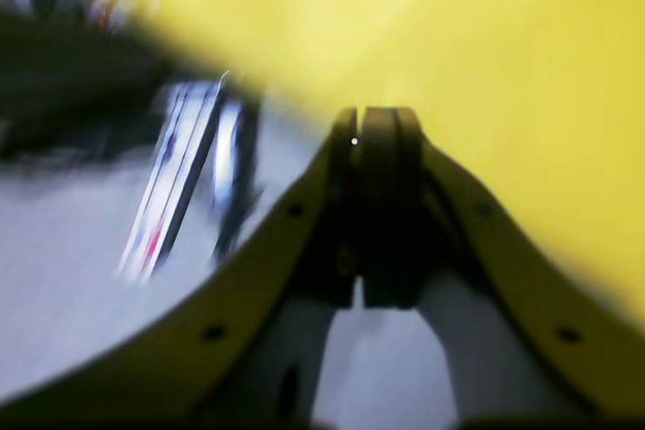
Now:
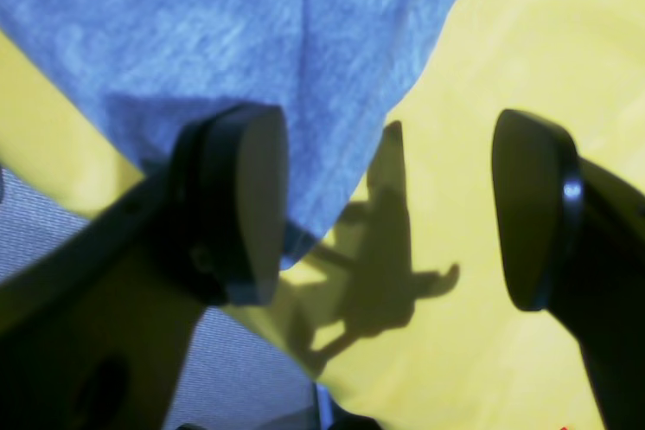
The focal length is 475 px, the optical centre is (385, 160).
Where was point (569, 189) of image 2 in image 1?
moved
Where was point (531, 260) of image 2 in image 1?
on the gripper
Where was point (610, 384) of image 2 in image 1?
on the gripper
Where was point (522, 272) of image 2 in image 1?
on the gripper
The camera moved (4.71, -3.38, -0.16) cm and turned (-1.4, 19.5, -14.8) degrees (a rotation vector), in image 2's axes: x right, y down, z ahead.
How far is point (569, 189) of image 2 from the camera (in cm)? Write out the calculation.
Same point in image 1: it moved, so can't triangulate
Depth ≈ 8.1 cm
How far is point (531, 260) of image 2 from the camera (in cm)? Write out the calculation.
Same point in image 1: it moves with the camera, so can't triangulate
Depth ≈ 9.4 cm
